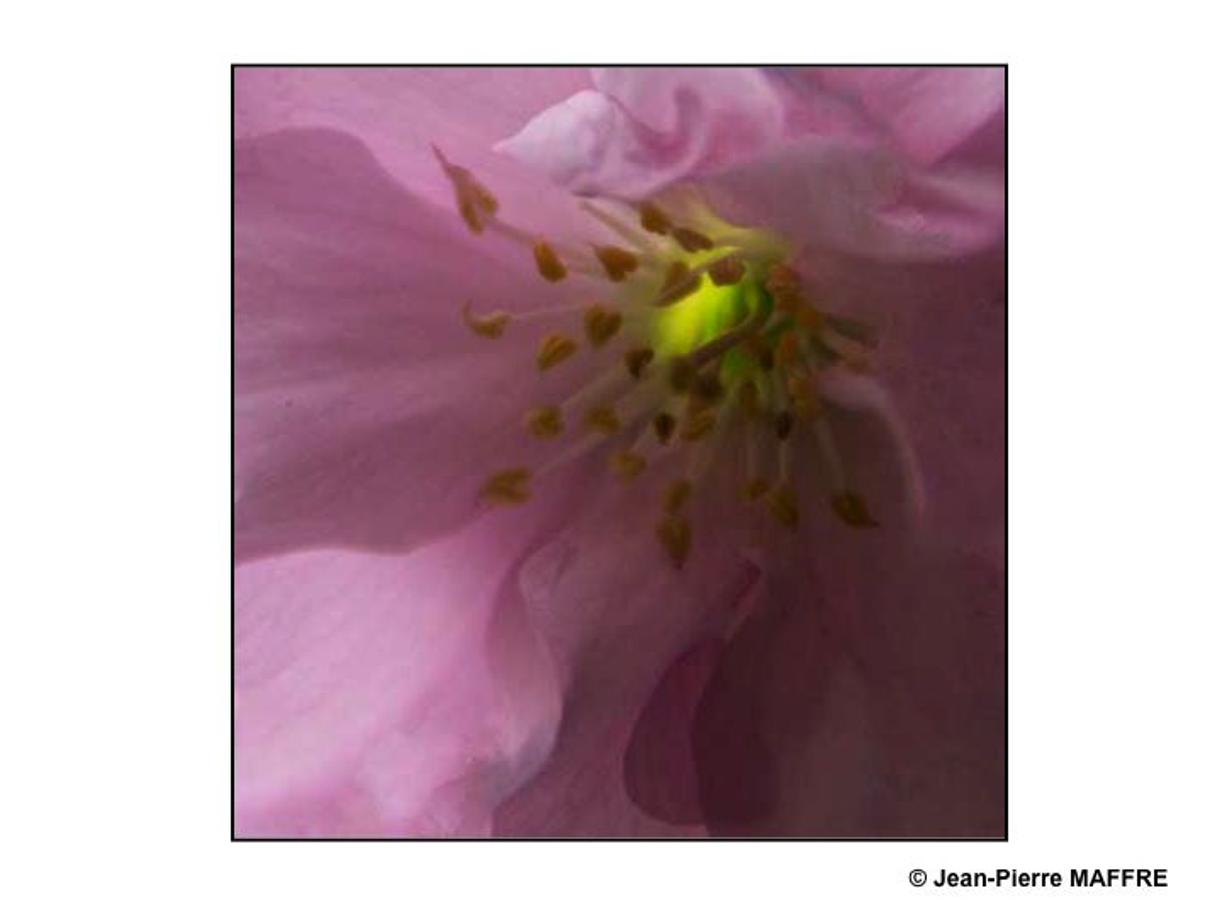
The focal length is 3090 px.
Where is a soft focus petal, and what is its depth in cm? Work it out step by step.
Position in the image: (364, 352)
Endpoints: (336, 135), (391, 545)
Size in the image = √((391 − 336)² + (545 − 135)²) = 414 px
True size ≈ 1.5 cm
Depth = focal length × true size / size in the image = 3090 × 1.5 / 414 = 11.2 cm
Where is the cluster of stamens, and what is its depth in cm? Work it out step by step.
Position in the image: (679, 355)
Endpoints: (438, 158), (873, 522)
Size in the image = √((873 − 438)² + (522 − 158)²) = 567 px
True size ≈ 2.0 cm
Depth = focal length × true size / size in the image = 3090 × 2.0 / 567 = 10.9 cm
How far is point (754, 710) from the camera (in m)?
0.11
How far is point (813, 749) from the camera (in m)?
0.11
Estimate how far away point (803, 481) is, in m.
0.11
